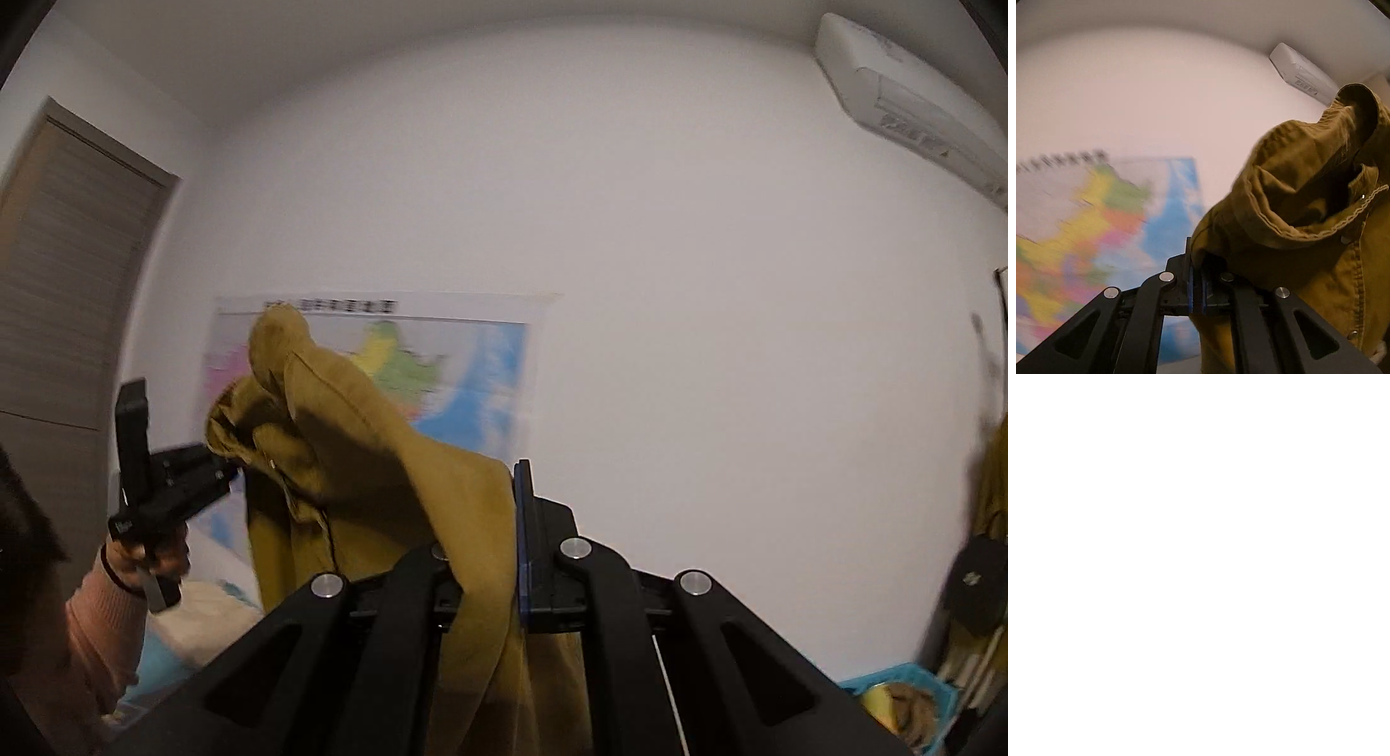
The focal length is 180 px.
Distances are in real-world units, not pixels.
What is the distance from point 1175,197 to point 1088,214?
23.2cm

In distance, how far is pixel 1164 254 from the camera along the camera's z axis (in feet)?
1.334

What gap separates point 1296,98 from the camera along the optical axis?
853mm

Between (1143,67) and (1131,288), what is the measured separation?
743mm

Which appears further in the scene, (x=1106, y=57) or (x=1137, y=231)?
(x=1106, y=57)

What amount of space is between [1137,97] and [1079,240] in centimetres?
46.4

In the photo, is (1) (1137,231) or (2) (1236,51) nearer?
(1) (1137,231)

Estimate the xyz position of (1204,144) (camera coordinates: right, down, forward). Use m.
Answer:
(0.006, -0.129, 0.530)

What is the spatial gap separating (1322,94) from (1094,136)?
1.315 meters

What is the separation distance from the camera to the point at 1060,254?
1.011ft

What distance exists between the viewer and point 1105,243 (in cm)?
36.3

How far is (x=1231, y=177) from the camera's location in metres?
0.529

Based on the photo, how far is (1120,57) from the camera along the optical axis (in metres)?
0.525

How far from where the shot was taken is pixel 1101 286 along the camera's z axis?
0.327 m

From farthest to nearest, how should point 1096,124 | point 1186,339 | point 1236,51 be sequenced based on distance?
1. point 1236,51
2. point 1096,124
3. point 1186,339

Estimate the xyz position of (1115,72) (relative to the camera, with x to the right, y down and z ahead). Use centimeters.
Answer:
(-31.6, -43.6, 49.7)

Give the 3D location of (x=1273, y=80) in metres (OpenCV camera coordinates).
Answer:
(0.407, -0.610, 0.822)

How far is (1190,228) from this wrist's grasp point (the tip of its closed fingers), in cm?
32.5

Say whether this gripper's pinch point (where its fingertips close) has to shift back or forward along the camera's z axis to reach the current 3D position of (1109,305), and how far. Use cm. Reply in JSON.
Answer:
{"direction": "back", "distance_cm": 7.7}

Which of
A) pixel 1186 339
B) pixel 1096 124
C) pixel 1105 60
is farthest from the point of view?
pixel 1105 60

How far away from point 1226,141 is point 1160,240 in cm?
36.5

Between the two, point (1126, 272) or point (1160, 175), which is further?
point (1160, 175)

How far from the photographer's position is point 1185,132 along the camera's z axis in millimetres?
517

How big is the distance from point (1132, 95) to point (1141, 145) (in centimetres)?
20.2

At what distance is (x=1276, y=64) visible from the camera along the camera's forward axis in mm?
836

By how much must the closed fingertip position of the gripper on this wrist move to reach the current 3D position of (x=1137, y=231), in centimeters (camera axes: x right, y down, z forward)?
(-15.2, 6.3, 27.1)

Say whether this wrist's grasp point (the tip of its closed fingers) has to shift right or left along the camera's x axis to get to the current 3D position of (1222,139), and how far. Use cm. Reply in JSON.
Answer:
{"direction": "right", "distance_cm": 7.0}
